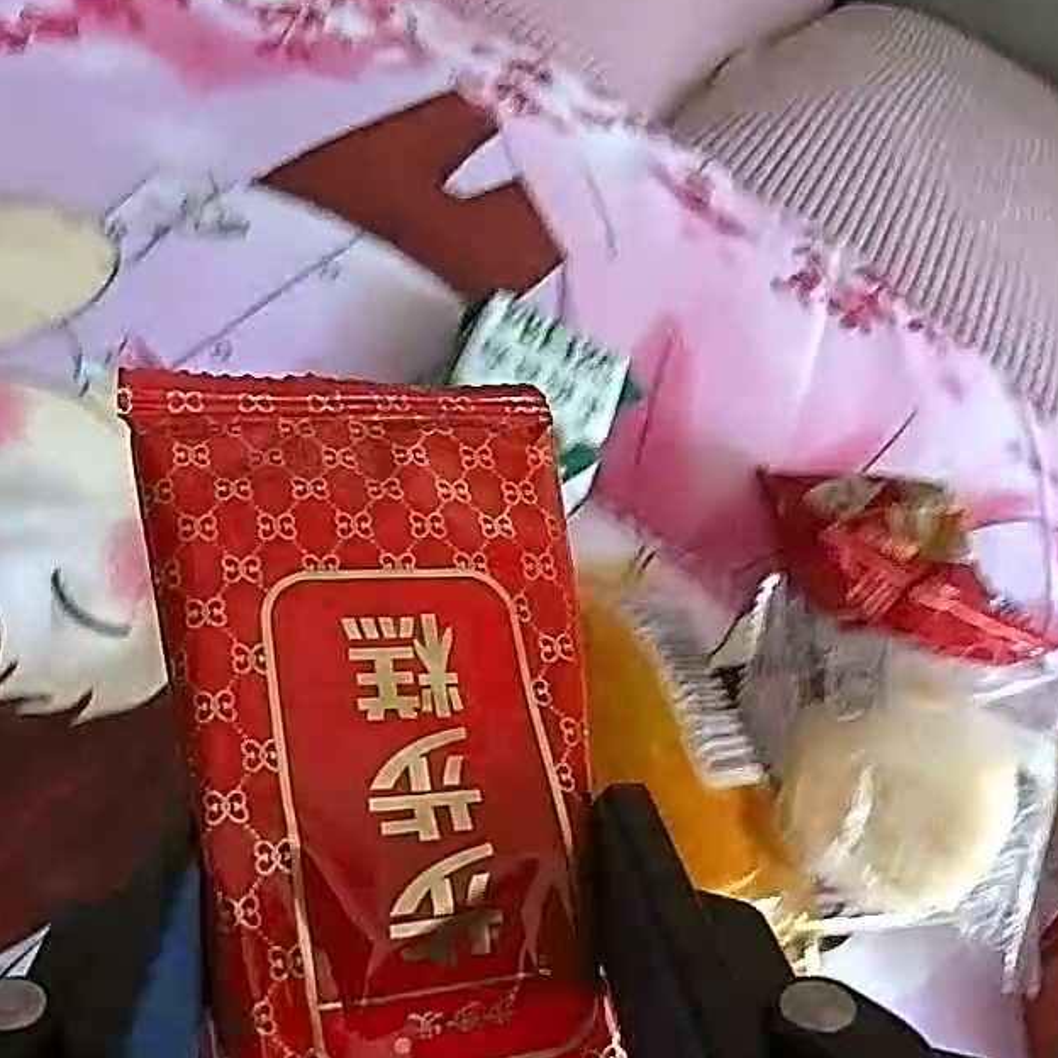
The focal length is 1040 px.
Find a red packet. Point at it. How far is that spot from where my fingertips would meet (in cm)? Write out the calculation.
Where the fingertips would meet: at (397, 818), depth ≈ 13.1 cm
Red packet: at (361, 568), depth ≈ 12.0 cm
Ahead = object depth − fingertip depth = 12.0 − 13.1 = -1.1 cm
Right of the fingertips ≈ -0.4 cm
Down from the fingertips ≈ -3.2 cm
Total distance = √(ahead² + right² + down²) = √((-1.1)² + (-0.4)² + (-3.2)²) = 3.4 cm
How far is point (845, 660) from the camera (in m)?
0.217
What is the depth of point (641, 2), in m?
0.540
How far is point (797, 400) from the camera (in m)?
0.317
